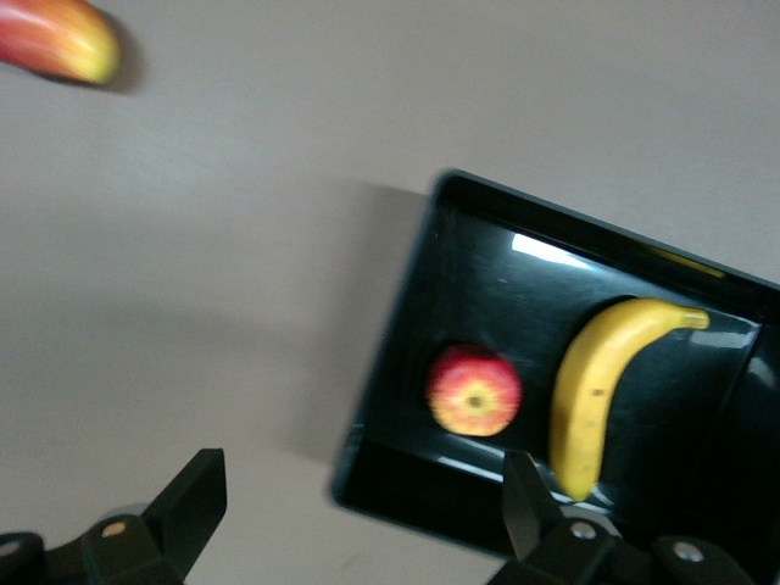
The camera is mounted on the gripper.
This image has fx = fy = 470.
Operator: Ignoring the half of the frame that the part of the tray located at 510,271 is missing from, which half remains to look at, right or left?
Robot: right
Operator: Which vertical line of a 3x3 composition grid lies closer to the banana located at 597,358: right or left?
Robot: right
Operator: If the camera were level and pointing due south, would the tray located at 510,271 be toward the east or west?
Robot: west
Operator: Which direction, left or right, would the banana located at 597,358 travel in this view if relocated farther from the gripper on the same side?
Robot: right
